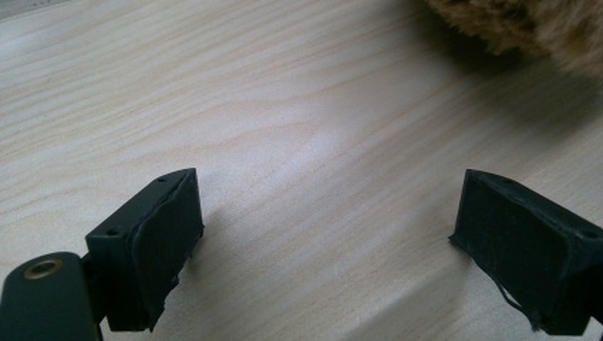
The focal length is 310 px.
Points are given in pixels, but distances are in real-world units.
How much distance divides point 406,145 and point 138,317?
0.324 ft

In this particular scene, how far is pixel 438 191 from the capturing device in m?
0.108

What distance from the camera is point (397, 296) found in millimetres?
93

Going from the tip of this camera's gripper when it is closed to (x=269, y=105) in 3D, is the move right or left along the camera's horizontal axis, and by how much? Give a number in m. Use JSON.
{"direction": "left", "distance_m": 0.023}

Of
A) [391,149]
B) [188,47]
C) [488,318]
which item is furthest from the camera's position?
[188,47]

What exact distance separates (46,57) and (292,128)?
0.396 ft

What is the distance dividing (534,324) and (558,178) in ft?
0.225

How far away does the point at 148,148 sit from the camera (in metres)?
0.118

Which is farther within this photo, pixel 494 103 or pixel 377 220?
pixel 494 103

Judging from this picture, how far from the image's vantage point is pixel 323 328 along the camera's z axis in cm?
8.9

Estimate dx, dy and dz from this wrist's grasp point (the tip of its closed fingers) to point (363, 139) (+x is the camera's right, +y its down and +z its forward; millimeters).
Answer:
(14, -19, 4)

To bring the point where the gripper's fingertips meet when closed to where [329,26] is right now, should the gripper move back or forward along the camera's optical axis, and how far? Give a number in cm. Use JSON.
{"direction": "forward", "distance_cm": 3.4}

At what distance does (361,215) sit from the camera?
104 millimetres

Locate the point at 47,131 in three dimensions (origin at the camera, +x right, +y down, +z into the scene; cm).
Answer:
(-10.1, -1.6, 12.2)

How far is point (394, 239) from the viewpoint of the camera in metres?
0.100

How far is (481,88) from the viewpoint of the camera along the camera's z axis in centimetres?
12.9

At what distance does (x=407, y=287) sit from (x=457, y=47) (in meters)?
0.110

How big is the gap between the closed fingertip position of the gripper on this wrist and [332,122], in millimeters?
28

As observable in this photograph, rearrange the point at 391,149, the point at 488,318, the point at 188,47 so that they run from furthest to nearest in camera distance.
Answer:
the point at 188,47 → the point at 391,149 → the point at 488,318

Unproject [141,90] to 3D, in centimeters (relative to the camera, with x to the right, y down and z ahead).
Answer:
(-6.8, -3.4, 13.1)

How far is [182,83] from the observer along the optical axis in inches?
5.21

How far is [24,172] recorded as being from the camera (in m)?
0.114

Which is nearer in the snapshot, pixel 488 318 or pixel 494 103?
pixel 488 318

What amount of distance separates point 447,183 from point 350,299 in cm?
5.3

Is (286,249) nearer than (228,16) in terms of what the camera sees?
Yes

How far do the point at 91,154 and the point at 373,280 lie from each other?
112 mm

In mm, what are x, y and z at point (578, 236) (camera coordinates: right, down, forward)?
(50, 12, 55)
